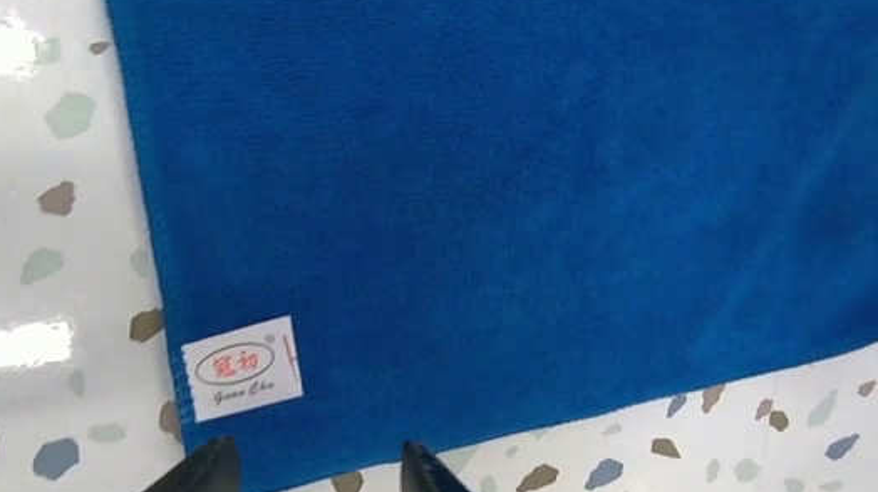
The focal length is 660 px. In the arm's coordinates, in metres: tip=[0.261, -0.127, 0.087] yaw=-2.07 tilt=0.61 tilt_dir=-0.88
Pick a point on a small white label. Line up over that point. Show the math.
Small white label: pixel (243, 370)
Where the gripper would land: (269, 359)
Gap right in the image ~ -0.009 m
Gap up in the image ~ -0.003 m
Image right, in the arm's axes = (cos(yaw), sin(yaw)) = (cos(-2.07), sin(-2.07)) = (-0.479, -0.878)
Image up, in the arm's axes = (-sin(yaw), cos(yaw)) = (0.878, -0.479)
Move = gap right * image right + gap up * image up = -0.009 * (-0.479, -0.878) + (-0.003) * (0.878, -0.479) = (0.002, 0.009) m
Goal = tip + move = (0.261, -0.127) + (0.002, 0.009) = (0.263, -0.118) m
Length of the move = sqrt(0.002**2 + 0.009**2) = 0.009 m
Lined up already (within 0.02 m)? 0.009 < 0.02, so yes
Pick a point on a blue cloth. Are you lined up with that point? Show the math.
Blue cloth: pixel (540, 179)
Where the gripper would land: (269, 359)
Gap right in the image ~ 0.093 m
Gap up in the image ~ 0.057 m
Image right, in the arm's axes = (cos(yaw), sin(yaw)) = (cos(-2.07), sin(-2.07)) = (-0.479, -0.878)
Image up, in the arm's axes = (-sin(yaw), cos(yaw)) = (0.878, -0.479)
Move = gap right * image right + gap up * image up = 0.093 * (-0.479, -0.878) + 0.057 * (0.878, -0.479) = (0.005, -0.109) m
Goal = tip + move = (0.261, -0.127) + (0.005, -0.109) = (0.266, -0.236) m
Length of the move = sqrt(0.005**2 + (-0.109)**2) = 0.109 m
Lined up (within 0.02 m)? 0.109 >= 0.02, so no
